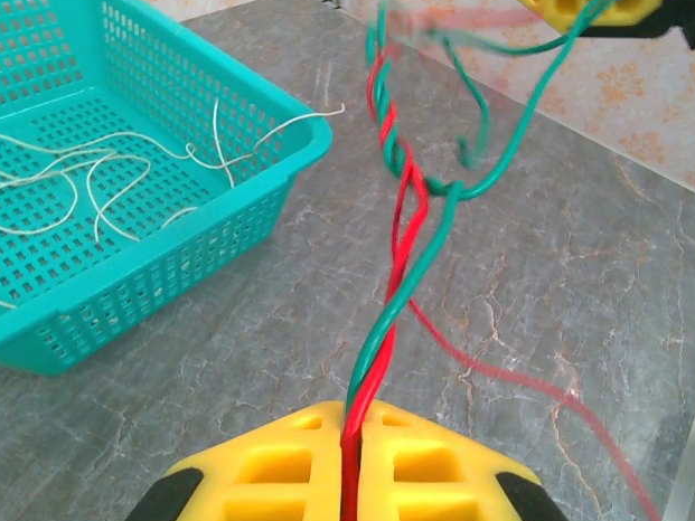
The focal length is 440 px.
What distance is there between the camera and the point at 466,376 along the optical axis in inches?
12.38

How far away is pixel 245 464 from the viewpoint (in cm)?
6.8

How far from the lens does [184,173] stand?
1.320ft

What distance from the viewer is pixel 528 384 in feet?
1.038

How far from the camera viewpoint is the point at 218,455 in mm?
68

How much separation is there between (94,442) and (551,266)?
0.372 m

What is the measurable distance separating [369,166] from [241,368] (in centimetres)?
24.5

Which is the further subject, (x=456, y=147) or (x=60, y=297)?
(x=456, y=147)

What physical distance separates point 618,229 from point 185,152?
16.85 inches

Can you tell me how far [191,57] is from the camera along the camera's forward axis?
1.163 ft

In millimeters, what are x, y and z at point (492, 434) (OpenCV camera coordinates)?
(96, 115, 290)

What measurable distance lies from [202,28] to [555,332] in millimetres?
566

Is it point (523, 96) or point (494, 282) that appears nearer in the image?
point (494, 282)

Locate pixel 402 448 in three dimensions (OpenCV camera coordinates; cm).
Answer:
(0.9, 3.1, 7.2)

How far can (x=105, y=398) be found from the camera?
27.1 centimetres

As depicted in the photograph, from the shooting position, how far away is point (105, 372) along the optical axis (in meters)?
0.281

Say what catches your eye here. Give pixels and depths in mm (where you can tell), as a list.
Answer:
- grey table (550, 272): 388 mm
- green cable (428, 255)
- red cable (405, 199)

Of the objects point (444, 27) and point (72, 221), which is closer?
point (72, 221)
